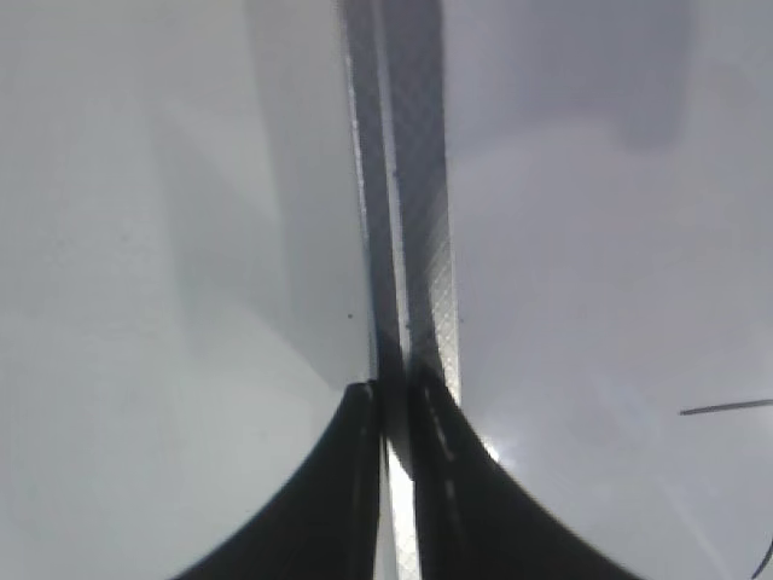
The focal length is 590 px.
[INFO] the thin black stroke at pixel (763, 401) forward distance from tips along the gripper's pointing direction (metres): 0.029
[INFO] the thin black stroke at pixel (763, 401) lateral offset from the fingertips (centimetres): right by 9.1
